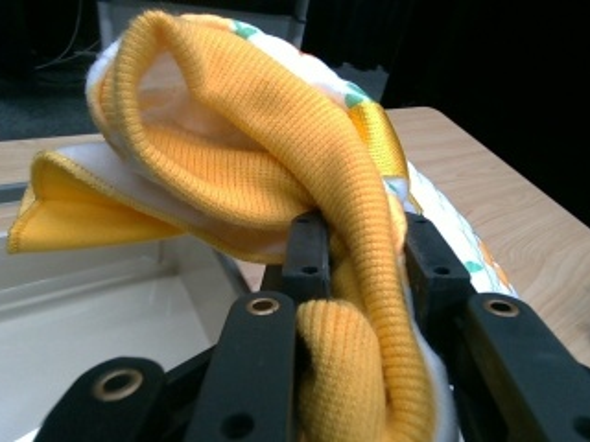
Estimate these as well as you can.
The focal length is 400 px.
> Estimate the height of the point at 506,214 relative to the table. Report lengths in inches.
about 0.0 inches
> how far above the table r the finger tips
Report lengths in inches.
about 7.6 inches
